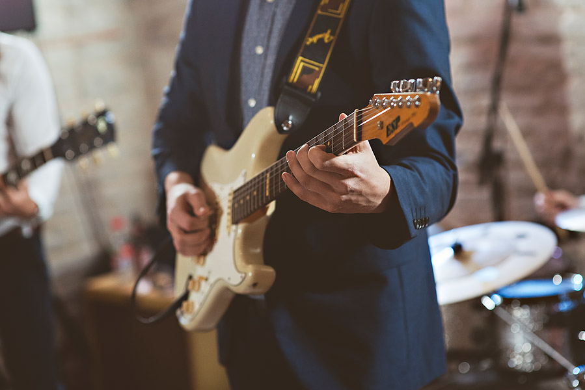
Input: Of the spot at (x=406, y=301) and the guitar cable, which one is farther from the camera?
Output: guitar cable
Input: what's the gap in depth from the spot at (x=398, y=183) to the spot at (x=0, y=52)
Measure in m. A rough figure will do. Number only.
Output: 1.1
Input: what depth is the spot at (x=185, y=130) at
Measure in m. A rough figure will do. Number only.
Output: 1.6
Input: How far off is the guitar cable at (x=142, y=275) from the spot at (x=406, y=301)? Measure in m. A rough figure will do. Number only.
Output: 0.6
